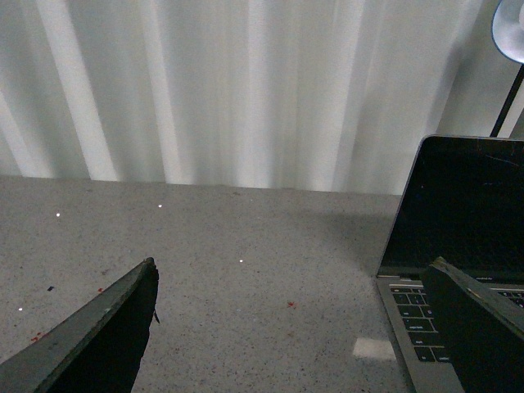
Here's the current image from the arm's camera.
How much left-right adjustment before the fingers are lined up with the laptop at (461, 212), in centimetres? 21.8 centimetres right
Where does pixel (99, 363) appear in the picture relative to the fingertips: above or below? below
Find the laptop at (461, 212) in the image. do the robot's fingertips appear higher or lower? lower
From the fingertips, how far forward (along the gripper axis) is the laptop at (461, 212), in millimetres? 235 millimetres
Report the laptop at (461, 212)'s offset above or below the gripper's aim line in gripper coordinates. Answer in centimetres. 12.6 centimetres down
